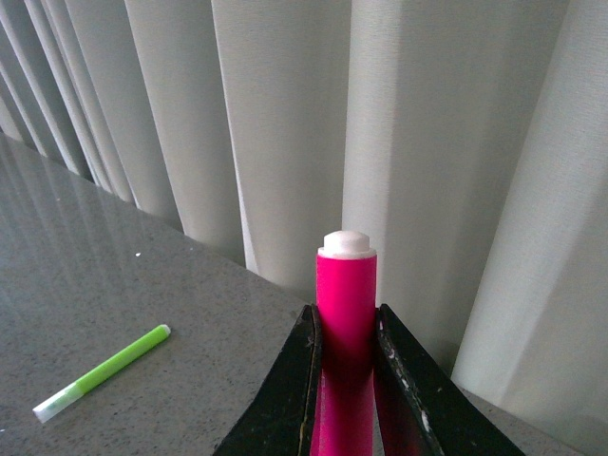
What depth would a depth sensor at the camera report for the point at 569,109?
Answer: 20.0 cm
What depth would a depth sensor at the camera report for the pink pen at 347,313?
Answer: 9.0 cm
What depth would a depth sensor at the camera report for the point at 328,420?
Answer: 9.7 cm
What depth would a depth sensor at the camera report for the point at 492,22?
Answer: 24.7 cm
